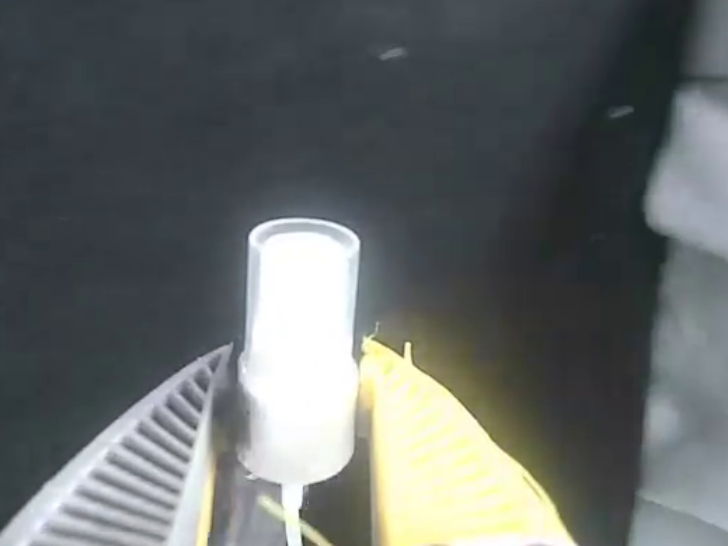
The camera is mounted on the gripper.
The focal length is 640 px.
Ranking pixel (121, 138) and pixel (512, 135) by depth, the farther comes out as pixel (512, 135).
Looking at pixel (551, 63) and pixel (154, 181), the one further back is pixel (551, 63).
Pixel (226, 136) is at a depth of 29.1 centimeters.
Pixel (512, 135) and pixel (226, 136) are 16.9 centimeters apart.
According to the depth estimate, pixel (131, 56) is 26.5 centimeters from the camera.
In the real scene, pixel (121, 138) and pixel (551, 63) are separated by 24.3 centimeters, point to point.
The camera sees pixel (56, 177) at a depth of 26.0 centimeters.
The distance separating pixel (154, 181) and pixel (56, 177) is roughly 4.0 centimeters.
